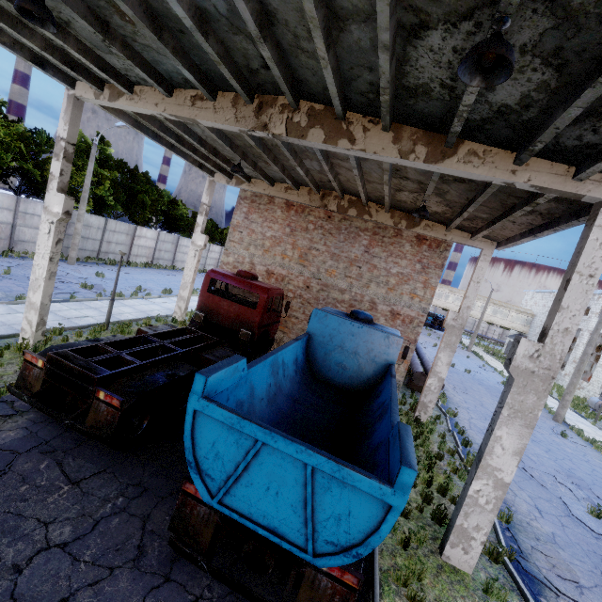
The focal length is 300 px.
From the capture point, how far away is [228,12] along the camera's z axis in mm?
4824

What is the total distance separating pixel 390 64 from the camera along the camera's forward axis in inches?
172

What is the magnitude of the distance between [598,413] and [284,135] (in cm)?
2908

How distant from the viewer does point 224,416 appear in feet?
12.5

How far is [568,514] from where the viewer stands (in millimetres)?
9281

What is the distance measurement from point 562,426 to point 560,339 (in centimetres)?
1873

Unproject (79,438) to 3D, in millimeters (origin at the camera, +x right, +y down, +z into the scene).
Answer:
(-4792, 2981, 6512)

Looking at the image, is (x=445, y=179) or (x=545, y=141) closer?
(x=545, y=141)

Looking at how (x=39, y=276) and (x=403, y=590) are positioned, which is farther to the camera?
(x=39, y=276)

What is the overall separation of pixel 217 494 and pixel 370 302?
1127cm

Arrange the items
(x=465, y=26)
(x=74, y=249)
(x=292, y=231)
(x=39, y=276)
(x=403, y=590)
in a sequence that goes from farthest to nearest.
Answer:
(x=74, y=249) → (x=292, y=231) → (x=39, y=276) → (x=403, y=590) → (x=465, y=26)

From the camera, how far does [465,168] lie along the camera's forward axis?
5832 millimetres

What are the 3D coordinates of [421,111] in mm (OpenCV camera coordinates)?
(2238, -3510, 5574)

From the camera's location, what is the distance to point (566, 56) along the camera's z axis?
11.5 feet

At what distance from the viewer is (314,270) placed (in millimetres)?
14688

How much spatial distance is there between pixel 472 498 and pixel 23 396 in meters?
9.32

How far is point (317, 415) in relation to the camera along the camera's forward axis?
6914mm

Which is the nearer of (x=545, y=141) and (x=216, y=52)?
(x=545, y=141)

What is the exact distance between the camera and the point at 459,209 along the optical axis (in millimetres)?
9953

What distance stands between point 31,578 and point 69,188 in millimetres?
28400

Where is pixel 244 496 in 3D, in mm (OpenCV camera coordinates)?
(-722, 2476, 3818)

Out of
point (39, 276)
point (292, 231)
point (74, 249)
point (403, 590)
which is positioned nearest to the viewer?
point (403, 590)

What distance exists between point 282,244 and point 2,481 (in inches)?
485
